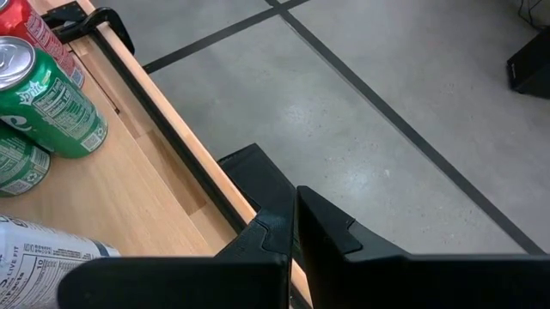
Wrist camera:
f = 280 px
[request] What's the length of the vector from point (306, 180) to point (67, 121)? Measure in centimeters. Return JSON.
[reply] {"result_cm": 118}
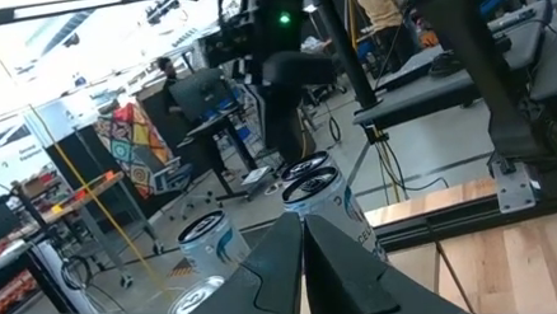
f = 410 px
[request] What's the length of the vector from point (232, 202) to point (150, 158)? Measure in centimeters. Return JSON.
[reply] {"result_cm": 124}
